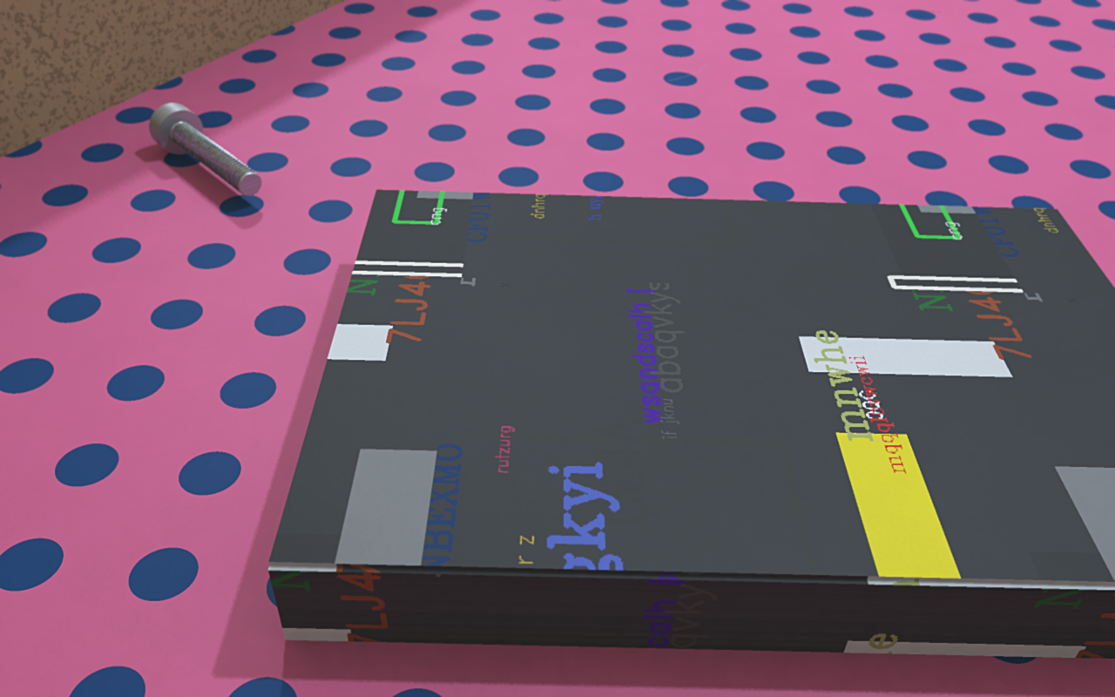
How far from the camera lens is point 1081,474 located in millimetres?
198

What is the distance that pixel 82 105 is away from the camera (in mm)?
346

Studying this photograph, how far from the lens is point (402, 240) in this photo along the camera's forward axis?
0.256m

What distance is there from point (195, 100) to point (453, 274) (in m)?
0.174

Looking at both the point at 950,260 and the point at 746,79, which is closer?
the point at 950,260

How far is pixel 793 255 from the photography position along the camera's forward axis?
10.06 inches

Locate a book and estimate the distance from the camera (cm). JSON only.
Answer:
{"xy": [711, 430], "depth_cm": 20.4}

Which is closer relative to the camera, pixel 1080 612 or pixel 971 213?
pixel 1080 612

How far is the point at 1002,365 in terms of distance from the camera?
22.4 cm

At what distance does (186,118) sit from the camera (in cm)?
32.7

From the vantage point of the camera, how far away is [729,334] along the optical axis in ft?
0.752

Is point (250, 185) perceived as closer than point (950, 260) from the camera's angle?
No

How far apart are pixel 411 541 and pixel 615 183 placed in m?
0.176

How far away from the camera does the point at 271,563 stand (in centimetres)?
17.6

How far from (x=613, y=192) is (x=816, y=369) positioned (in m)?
0.121

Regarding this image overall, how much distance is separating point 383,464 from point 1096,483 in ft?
0.460

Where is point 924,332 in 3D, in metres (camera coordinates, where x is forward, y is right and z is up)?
(0.232, 0.086, 0.004)

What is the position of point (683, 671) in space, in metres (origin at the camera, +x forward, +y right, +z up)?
(0.186, 0.023, -0.060)
